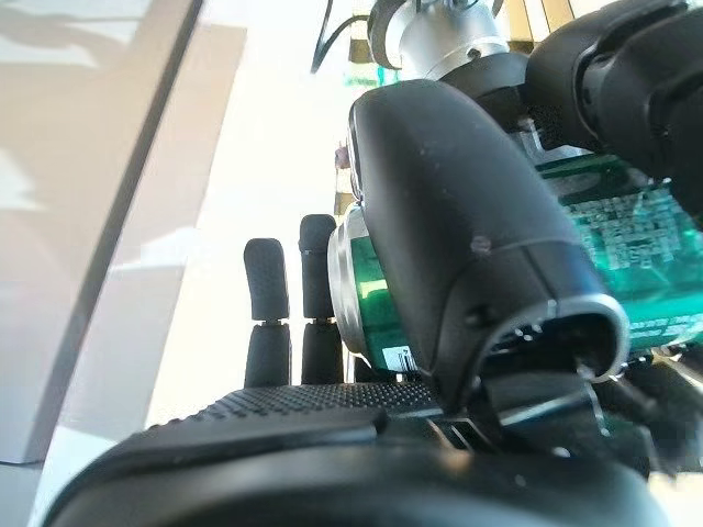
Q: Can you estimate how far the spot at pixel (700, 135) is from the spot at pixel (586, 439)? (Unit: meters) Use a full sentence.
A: In the real scene, the spot at pixel (586, 439) and the spot at pixel (700, 135) are separated by 0.061 meters, point to point.
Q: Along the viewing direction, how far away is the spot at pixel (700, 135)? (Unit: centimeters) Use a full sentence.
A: From the viewpoint of this photo, the spot at pixel (700, 135) is 6.3 centimeters away.
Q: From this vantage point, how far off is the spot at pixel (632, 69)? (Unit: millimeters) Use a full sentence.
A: In this image, the depth of the spot at pixel (632, 69) is roughly 73 millimeters.
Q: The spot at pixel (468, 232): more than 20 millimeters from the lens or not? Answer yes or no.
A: Yes
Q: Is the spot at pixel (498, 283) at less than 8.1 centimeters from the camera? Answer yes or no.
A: Yes
